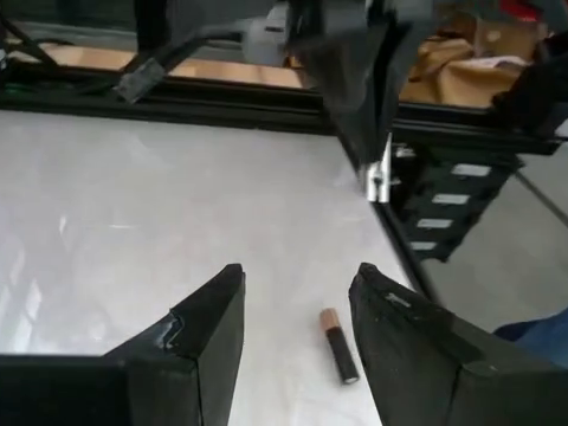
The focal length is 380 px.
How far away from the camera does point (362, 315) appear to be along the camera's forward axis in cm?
9.3

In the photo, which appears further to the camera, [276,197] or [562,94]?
[562,94]

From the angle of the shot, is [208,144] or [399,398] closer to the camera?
[399,398]

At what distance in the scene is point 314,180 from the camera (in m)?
0.348

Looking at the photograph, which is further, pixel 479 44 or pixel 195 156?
pixel 479 44

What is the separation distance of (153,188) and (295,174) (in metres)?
0.126

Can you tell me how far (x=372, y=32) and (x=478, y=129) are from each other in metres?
0.336

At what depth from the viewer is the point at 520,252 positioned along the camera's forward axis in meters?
1.387

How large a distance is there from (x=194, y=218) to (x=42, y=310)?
0.116 metres

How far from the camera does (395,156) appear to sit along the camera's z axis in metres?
0.463

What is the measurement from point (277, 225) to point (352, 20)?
157 millimetres

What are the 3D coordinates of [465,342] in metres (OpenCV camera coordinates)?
(0.029, 0.021, 0.064)

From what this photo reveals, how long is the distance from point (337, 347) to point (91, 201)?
0.198 metres

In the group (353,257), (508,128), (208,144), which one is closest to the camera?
(353,257)

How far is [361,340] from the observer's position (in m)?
0.095

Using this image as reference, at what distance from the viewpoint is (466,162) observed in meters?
0.466

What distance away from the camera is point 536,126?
0.444m

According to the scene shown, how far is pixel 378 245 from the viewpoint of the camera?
0.301 m

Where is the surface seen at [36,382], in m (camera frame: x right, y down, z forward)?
(-0.023, 0.016, 0.033)

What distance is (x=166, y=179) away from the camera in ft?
1.004

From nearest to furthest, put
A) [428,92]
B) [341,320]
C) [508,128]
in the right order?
[341,320] → [508,128] → [428,92]

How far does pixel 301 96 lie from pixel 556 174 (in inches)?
75.71

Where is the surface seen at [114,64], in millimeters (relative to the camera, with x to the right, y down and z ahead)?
(-193, -169, 420)
